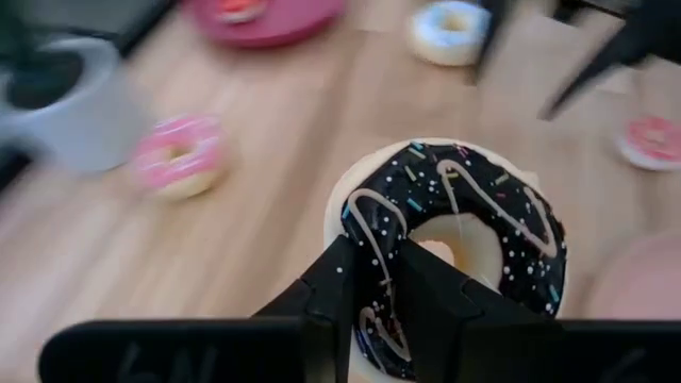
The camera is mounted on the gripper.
<question>Say someone nudges the pink donut at pixel (178, 155) straight toward the middle of the picture. Would it slide left or right?</question>
<answer>Right.</answer>
<question>Which edge should a side-to-side scan start from, left or right, if the pink donut at pixel (178, 155) is meant to come ahead of the small sprinkled donut at pixel (433, 189)?</question>
<answer>Left.</answer>
